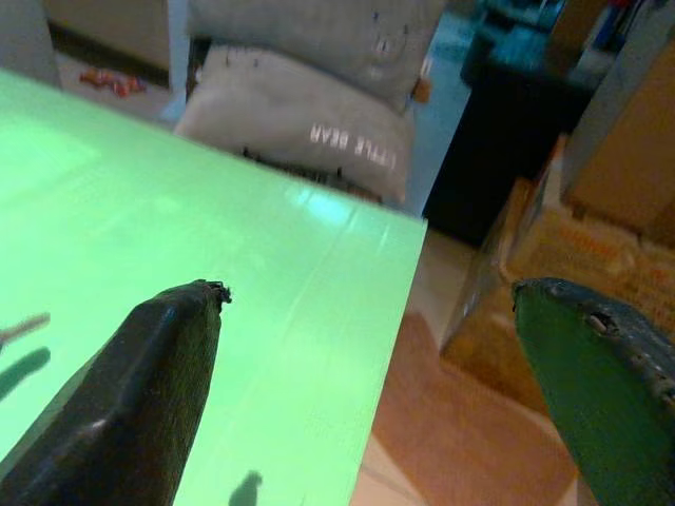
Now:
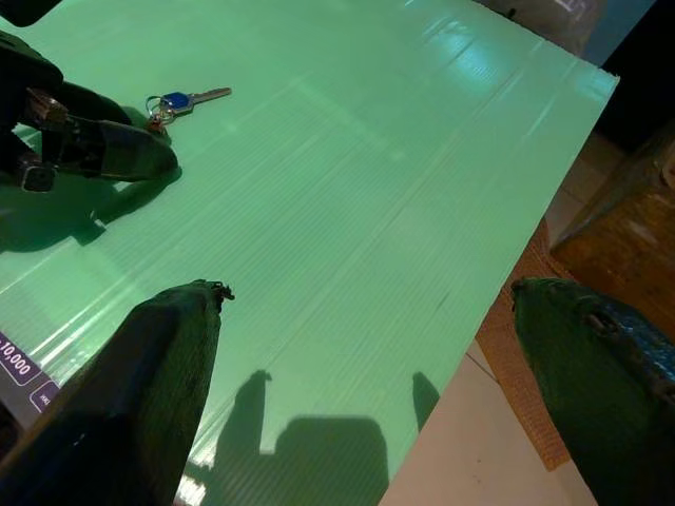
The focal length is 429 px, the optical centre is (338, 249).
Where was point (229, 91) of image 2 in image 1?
[49, 317]
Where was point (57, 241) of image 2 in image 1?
out of view
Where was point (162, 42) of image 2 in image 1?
out of view
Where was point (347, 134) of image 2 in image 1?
hidden
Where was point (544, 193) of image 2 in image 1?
[385, 345]
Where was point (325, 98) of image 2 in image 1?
hidden
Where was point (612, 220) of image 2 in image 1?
[478, 315]
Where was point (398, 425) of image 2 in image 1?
out of view
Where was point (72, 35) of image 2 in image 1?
out of view
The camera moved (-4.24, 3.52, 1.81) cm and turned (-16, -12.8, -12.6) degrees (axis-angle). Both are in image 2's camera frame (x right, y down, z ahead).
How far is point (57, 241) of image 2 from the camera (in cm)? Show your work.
In image 1: out of view, so can't triangulate
Depth ≈ 20.7 cm
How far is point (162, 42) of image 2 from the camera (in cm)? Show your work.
In image 1: out of view, so can't triangulate
Depth ≈ 29.7 cm
